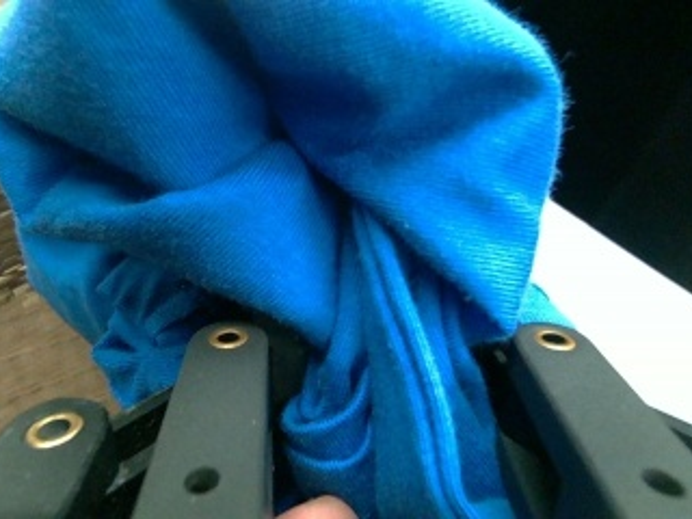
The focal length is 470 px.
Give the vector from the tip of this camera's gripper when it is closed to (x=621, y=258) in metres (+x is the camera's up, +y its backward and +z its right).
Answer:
(0.003, -0.446, 0.313)

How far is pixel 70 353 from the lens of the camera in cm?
29.1

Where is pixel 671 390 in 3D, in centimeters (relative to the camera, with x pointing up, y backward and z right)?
(-10.9, -40.9, 27.1)

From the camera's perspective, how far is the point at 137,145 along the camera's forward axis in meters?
0.072

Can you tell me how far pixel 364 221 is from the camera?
7.8cm

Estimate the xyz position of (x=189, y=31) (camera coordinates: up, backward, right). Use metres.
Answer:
(0.034, -0.067, -0.023)

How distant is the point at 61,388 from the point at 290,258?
265 mm

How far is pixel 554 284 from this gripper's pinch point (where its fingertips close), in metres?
0.425

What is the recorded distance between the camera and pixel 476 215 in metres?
0.071

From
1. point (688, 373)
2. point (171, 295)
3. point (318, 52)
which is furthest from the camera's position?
point (688, 373)

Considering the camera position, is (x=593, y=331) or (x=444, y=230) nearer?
(x=444, y=230)

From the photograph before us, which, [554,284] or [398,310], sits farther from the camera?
[554,284]

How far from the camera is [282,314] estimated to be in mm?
77

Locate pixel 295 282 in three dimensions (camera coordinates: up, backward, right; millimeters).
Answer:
(-4, -78, -9)

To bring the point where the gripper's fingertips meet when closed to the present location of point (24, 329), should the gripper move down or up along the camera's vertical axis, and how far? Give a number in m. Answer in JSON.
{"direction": "down", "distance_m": 0.045}

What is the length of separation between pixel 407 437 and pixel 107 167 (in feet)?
0.220

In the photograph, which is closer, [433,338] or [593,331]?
[433,338]

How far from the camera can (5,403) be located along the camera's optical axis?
0.260 m

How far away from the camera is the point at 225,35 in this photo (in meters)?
0.069

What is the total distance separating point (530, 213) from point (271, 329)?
45 millimetres

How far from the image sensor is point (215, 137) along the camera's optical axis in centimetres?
7.5

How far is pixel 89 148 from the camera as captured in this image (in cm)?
7.4

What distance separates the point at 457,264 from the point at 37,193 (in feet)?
0.249

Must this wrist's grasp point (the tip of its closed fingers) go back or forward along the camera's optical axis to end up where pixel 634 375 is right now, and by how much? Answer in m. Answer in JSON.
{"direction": "forward", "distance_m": 0.300}

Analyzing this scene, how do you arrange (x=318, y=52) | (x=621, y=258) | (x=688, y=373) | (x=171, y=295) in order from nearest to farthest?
(x=318, y=52) < (x=171, y=295) < (x=688, y=373) < (x=621, y=258)

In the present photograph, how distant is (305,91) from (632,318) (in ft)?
1.635

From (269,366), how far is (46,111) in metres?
0.054
